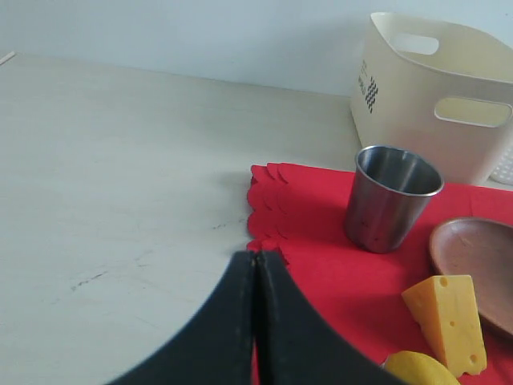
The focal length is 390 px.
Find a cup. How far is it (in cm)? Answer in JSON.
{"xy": [392, 198], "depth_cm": 31.9}
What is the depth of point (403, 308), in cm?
31.0
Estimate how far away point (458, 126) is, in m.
0.420
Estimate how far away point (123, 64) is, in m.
0.654
